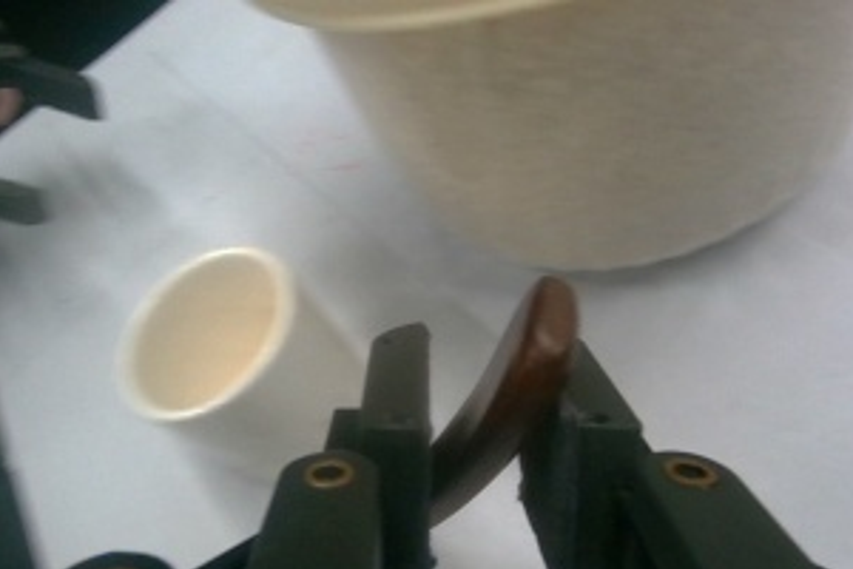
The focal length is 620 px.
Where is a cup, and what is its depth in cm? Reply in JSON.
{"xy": [240, 331], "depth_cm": 23.2}
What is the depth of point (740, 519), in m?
0.06
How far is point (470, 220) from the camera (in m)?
0.21
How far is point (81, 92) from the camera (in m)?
0.32
